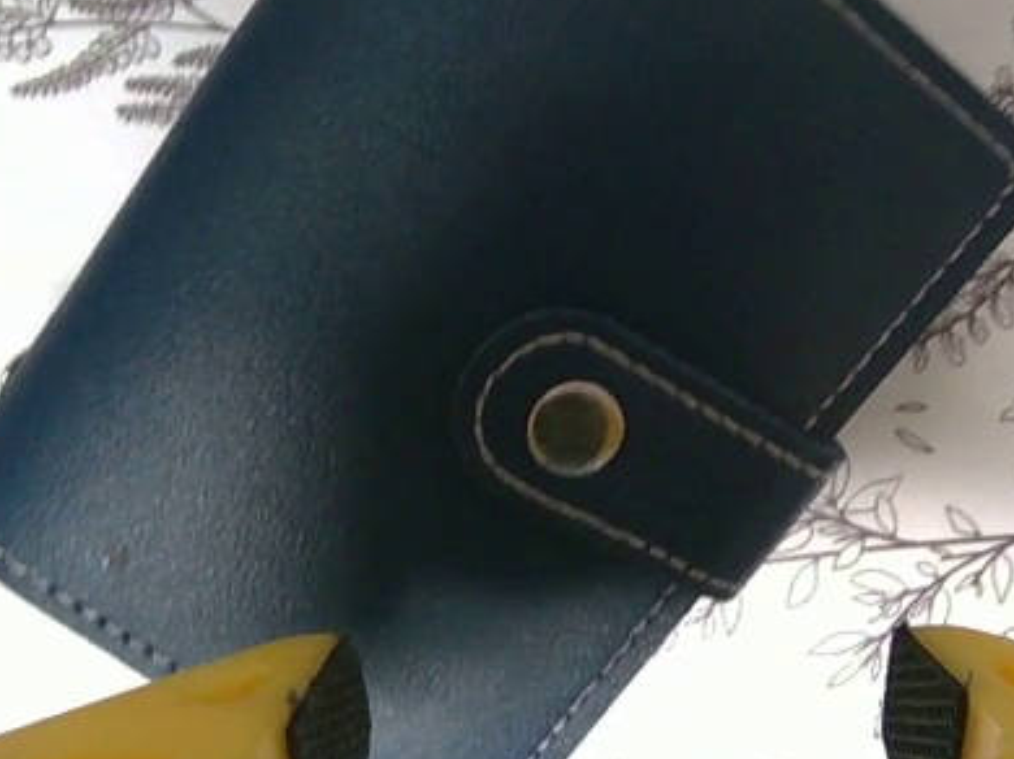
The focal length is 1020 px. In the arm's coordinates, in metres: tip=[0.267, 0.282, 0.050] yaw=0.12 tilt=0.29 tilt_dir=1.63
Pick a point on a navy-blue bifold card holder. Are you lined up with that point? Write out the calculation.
Navy-blue bifold card holder: at (484, 318)
Spot straight below the gripper: (623, 592)
Error right in the image ~ -0.013 m
Error up in the image ~ 0.032 m
Image right, in the arm's axes = (cos(yaw), sin(yaw)) = (cos(0.12), sin(0.12)) = (0.993, 0.120)
Image up, in the arm's axes = (-sin(yaw), cos(yaw)) = (-0.120, 0.993)
Move = error right * image right + error up * image up = -0.013 * (0.993, 0.120) + 0.032 * (-0.120, 0.993) = (-0.017, 0.030) m
Goal = tip + move = (0.267, 0.282) + (-0.017, 0.030) = (0.250, 0.312) m
Length of the move = sqrt((-0.017)**2 + 0.030**2) = 0.034 m
Lined up (within 0.02 m)? 0.034 >= 0.02, so no
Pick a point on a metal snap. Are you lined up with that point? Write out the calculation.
Metal snap: at (575, 422)
Spot straight below the gripper: (623, 592)
Error right in the image ~ -0.005 m
Error up in the image ~ 0.021 m
Image right, in the arm's axes = (cos(yaw), sin(yaw)) = (cos(0.12), sin(0.12)) = (0.993, 0.120)
Image up, in the arm's axes = (-sin(yaw), cos(yaw)) = (-0.120, 0.993)
Move = error right * image right + error up * image up = -0.005 * (0.993, 0.120) + 0.021 * (-0.120, 0.993) = (-0.007, 0.020) m
Goal = tip + move = (0.267, 0.282) + (-0.007, 0.020) = (0.260, 0.302) m
Length of the move = sqrt((-0.007)**2 + 0.020**2) = 0.021 m
Lined up (within 0.02 m)? 0.021 >= 0.02, so no
